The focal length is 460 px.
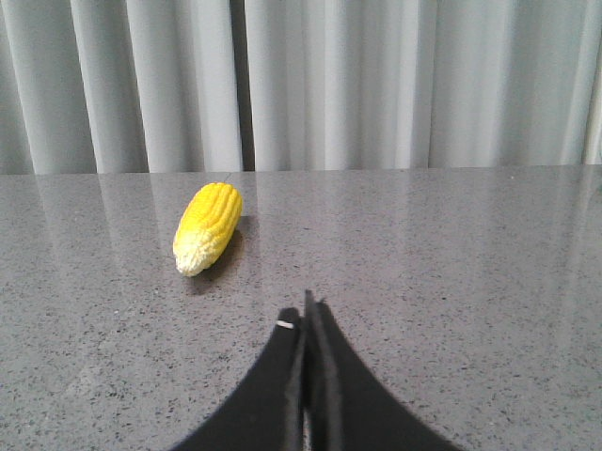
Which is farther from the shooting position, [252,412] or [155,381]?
[155,381]

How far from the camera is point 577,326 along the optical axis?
0.305 m

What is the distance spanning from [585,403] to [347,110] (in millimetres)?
529

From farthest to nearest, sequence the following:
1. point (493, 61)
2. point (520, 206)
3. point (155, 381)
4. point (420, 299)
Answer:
point (493, 61) > point (520, 206) > point (420, 299) > point (155, 381)

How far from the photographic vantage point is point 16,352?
0.978 ft

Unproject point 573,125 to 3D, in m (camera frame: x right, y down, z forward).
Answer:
(0.411, -0.133, 0.698)

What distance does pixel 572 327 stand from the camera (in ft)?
0.998

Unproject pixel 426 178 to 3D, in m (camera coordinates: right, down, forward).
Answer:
(0.182, -0.051, 0.658)

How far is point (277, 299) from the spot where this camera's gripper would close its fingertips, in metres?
0.237

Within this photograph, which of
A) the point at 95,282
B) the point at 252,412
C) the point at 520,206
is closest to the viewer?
the point at 252,412

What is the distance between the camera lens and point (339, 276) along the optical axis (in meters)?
0.382

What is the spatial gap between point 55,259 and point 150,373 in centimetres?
21.3

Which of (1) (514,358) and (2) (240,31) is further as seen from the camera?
(2) (240,31)

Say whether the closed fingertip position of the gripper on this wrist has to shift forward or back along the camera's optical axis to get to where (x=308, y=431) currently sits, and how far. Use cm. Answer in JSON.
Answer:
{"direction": "back", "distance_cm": 2.1}

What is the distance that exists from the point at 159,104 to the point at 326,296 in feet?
1.675

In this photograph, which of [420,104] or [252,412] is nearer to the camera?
[252,412]

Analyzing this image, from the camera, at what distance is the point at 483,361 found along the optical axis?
0.275 metres

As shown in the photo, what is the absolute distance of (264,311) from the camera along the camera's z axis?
0.334 metres

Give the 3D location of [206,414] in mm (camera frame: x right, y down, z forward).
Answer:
(-48, 104, 242)

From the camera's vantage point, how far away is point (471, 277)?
1.224 ft

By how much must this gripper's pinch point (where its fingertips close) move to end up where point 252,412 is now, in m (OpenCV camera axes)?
(-0.010, -0.002, -0.046)

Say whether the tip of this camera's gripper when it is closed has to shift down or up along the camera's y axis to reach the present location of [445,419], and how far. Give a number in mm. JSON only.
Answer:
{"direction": "down", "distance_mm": 71}

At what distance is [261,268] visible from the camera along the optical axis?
0.400m

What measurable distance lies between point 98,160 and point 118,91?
116mm

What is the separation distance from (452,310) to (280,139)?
0.480m

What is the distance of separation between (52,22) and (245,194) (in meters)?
0.414

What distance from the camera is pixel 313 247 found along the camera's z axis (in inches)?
17.32
